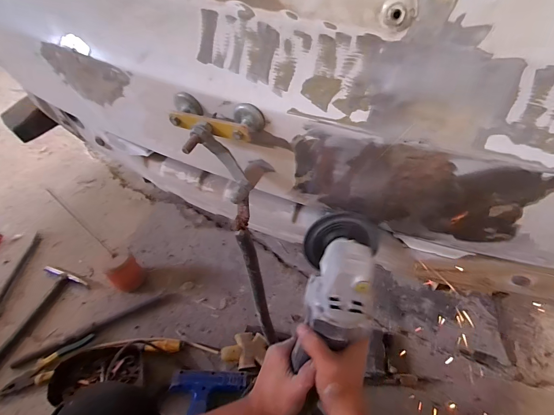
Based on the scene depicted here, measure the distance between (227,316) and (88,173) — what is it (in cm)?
82.1

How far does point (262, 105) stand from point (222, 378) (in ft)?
2.156

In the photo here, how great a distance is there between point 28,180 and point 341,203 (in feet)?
4.481

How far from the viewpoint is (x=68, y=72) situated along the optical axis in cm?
43.7

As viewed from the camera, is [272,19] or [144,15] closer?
[272,19]

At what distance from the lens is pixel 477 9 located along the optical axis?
0.233m

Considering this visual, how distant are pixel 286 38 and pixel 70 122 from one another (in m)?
0.637

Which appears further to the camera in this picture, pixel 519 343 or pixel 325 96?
pixel 519 343

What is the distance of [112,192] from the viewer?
3.977ft

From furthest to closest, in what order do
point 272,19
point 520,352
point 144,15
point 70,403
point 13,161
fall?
point 13,161
point 520,352
point 70,403
point 144,15
point 272,19

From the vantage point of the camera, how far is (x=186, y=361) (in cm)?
79.5

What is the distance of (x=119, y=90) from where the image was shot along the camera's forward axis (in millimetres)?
400

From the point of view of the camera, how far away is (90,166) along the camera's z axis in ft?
4.113

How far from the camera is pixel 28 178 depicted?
124.4 centimetres

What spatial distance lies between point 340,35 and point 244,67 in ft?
0.314

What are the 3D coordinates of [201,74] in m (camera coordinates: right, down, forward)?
(-0.078, -0.137, 0.327)

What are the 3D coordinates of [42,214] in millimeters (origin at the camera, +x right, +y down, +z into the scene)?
(-823, 25, 1106)

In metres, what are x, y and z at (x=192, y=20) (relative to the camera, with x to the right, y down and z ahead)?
(-0.080, -0.177, 0.302)

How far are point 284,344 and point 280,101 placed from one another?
1.041 ft

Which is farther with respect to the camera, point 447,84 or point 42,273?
point 42,273

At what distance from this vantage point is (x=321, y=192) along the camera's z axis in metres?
0.382

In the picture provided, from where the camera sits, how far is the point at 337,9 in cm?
25.8

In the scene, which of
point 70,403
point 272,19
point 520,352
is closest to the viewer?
point 272,19
